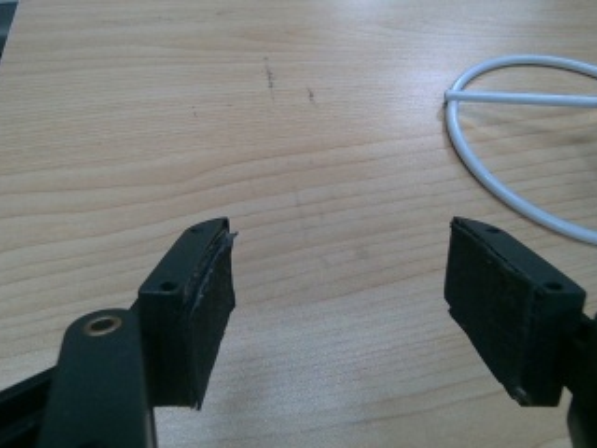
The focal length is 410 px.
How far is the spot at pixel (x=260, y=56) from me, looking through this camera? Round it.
Approximately 0.24 m.
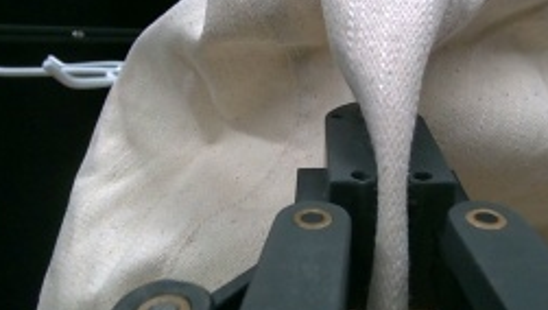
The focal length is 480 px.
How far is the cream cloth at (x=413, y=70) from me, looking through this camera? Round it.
Approximately 0.08 m.
